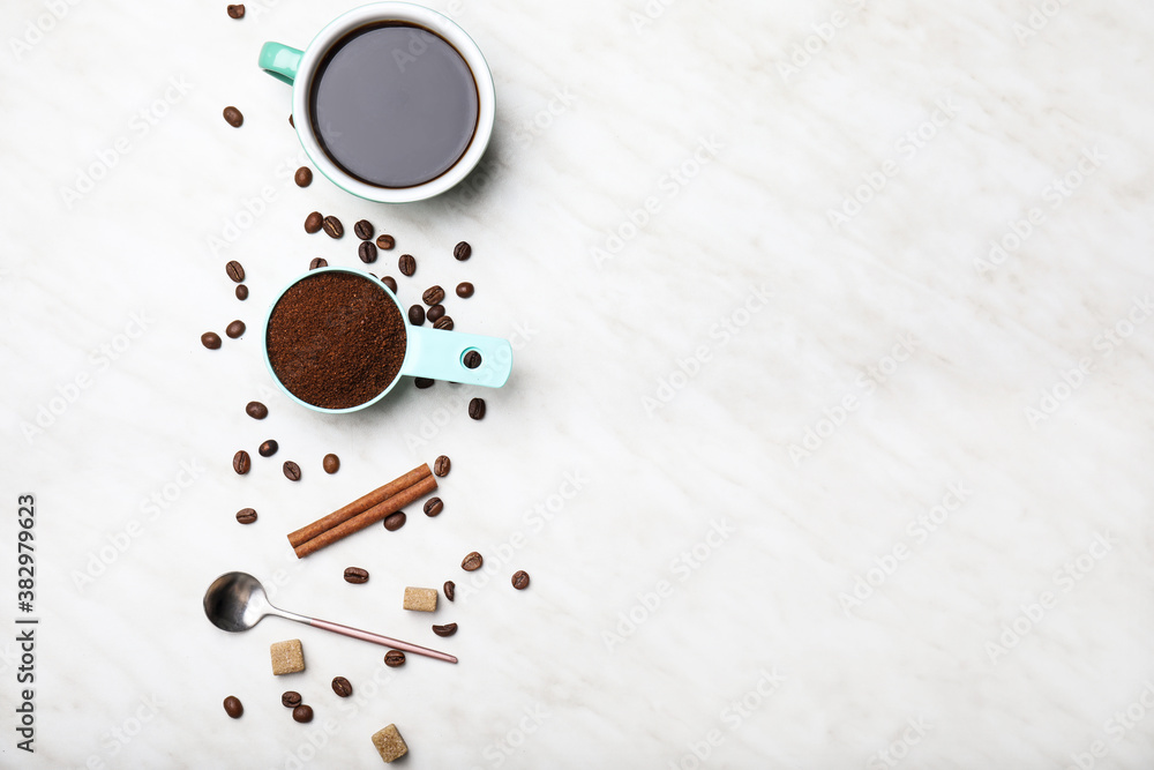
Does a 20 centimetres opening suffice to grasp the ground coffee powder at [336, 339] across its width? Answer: Yes.
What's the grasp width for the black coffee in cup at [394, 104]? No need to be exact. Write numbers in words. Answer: Eight centimetres.
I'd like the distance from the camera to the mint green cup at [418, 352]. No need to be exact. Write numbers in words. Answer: Forty-five centimetres.
